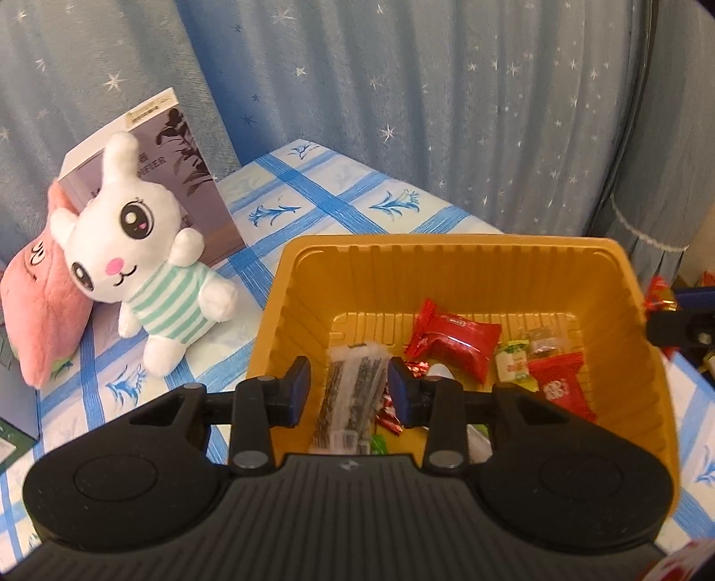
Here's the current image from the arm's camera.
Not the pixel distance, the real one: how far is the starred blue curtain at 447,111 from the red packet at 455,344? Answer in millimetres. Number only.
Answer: 495
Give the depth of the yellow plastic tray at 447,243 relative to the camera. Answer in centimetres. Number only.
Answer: 23.1
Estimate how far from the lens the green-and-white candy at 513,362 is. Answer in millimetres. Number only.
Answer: 217
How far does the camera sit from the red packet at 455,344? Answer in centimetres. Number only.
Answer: 22.0
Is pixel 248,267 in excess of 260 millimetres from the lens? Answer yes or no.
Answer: Yes
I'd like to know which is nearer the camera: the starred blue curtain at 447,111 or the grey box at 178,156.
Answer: grey box
